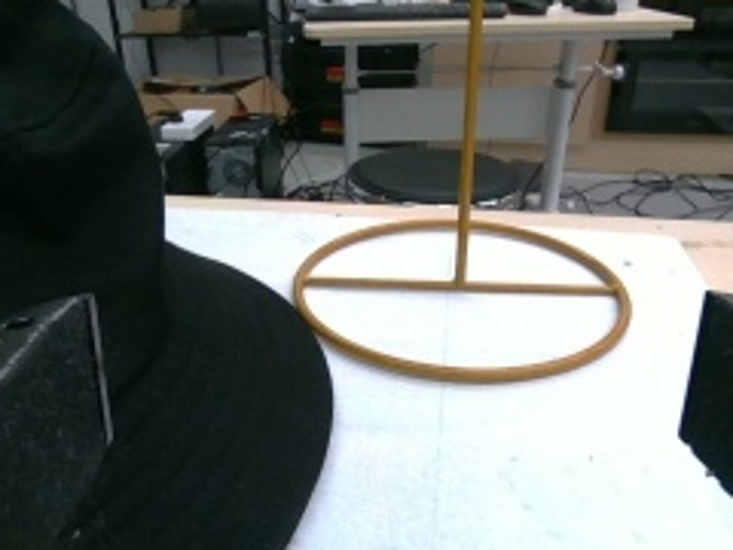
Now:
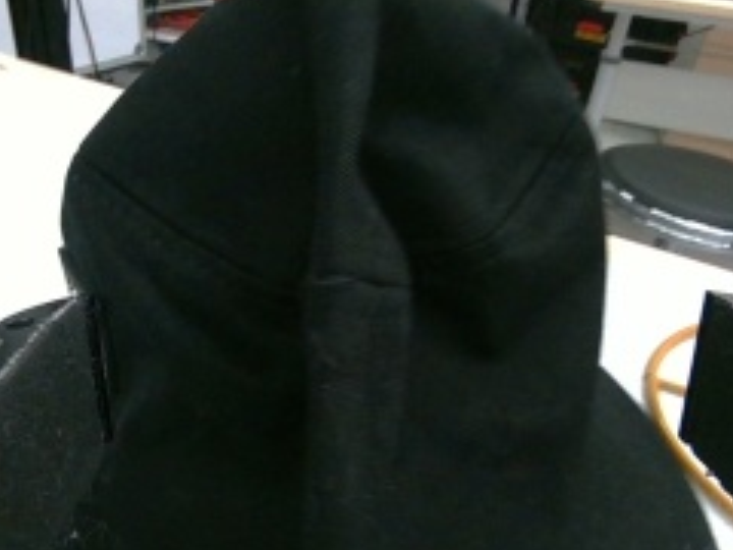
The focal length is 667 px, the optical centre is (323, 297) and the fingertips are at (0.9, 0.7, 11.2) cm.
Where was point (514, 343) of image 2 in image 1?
[78, 226]
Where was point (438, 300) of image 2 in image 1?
out of view
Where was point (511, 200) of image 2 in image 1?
[47, 115]
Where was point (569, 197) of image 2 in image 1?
[101, 106]
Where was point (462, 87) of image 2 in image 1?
out of view
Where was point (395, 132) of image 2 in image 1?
out of view
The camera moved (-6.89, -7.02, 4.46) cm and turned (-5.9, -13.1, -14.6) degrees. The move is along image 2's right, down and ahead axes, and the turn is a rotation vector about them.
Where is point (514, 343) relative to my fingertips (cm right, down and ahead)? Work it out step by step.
Same point in image 1: (78, 226)
Lens distortion: small
Without the rotation = (78, 226) rotated by (5.9, 13.1, 14.6) degrees = (269, 122)
Shift in x = 269 − 514 = -245 px
Pixels from centre = 269 − 323 = -54 px
Depth = (focal length × move right − pixels from centre × move ahead) ÷ shift = (667 × (-6.89) − (-54) × 4.46) ÷ (-245) = (-4595.63 − (-240.84)) ÷ (-245) = -4354.79 ÷ (-245) = 17.8 cm
Right of the camera = (x − centre x) × depth ÷ focal length = (514 − 323) × 17.8 ÷ 667 = 5.1 cm
Down from the camera = (y − centre y) × depth ÷ focal length = (343 − 297) × 17.8 ÷ 667 = 1.2 cm
From the fingertips = (right, down, depth) − fingertips = (5.1, 1.2, 17.8) − (0.9, 0.7, 11.2) = (4.2, 0.5, 6.6) cm
Between the fingers? no
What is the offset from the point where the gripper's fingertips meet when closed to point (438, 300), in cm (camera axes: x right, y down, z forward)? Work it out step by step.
Same point in image 1: out of view, so can't triangulate
Depth by eye ≈ 16.5 cm
Right of the camera = (x − centre x) × depth ÷ focal length = (438 − 323) × 16.5 ÷ 667 = 2.8 cm
Down from the camera = (y − centre y) × depth ÷ focal length = (300 − 297) × 16.5 ÷ 667 = 0.1 cm
From the fingertips = (right, down, depth) − fingertips = (2.8, 0.1, 16.5) − (0.9, 0.7, 11.2) = (1.9, -0.6, 5.3) cm
Between the fingers? no
